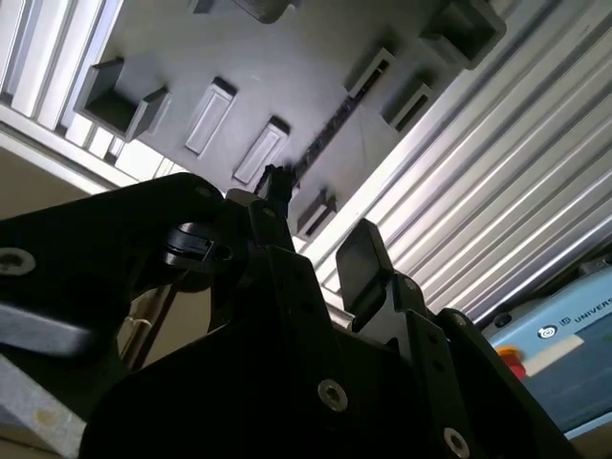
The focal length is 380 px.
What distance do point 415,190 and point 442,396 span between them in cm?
26.2

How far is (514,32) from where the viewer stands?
25.6 centimetres

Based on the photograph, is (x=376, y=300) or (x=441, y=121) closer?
(x=376, y=300)

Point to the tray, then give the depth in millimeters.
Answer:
(286,67), 261 millimeters

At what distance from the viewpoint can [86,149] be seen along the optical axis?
0.300 m

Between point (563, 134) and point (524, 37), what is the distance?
0.277 feet

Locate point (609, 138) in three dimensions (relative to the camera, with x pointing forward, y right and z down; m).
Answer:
(0.293, 0.239, -0.071)

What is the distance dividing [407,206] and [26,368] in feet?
0.987

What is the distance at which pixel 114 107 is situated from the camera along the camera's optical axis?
261mm

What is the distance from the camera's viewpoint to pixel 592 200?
322mm

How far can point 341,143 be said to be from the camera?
0.952ft

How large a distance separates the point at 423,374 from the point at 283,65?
0.235 m

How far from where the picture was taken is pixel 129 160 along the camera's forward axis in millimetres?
303

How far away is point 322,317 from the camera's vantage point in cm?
7.9

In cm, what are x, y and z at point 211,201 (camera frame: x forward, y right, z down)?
(10.4, -2.6, -0.8)

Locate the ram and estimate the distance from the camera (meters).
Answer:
(331, 124), 0.282 meters

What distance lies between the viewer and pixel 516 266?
35.9 cm

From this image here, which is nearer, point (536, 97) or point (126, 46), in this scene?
point (126, 46)
